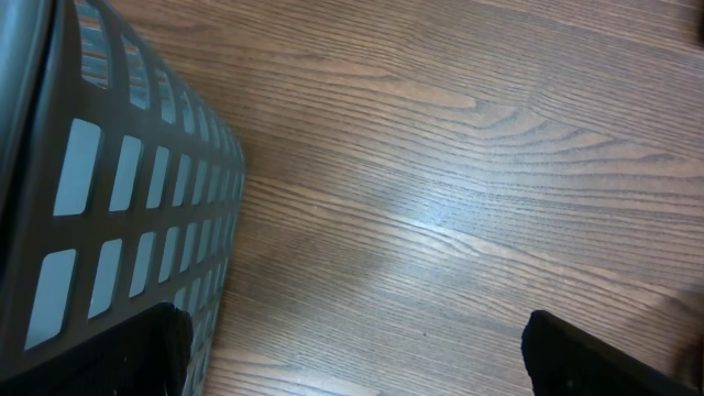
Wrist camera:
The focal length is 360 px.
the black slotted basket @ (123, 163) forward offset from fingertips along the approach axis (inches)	1.7
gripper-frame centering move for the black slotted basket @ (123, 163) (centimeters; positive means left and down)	[7.7, -3.0]
